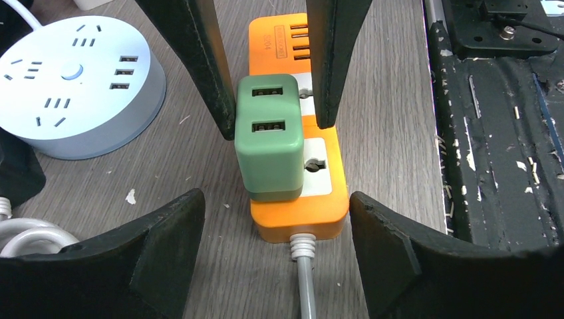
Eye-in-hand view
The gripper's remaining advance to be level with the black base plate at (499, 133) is 51 mm.
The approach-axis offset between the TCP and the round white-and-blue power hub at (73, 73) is 86 mm.
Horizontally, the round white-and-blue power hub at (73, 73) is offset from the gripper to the left.
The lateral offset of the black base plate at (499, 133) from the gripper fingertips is 144 mm right.
